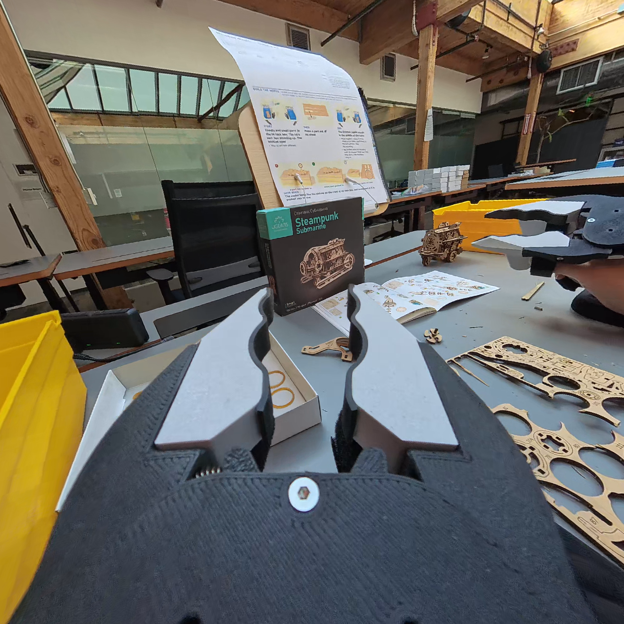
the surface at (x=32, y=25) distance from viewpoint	248 centimetres
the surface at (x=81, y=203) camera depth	203 centimetres
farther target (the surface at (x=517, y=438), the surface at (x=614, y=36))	The surface at (x=614, y=36)
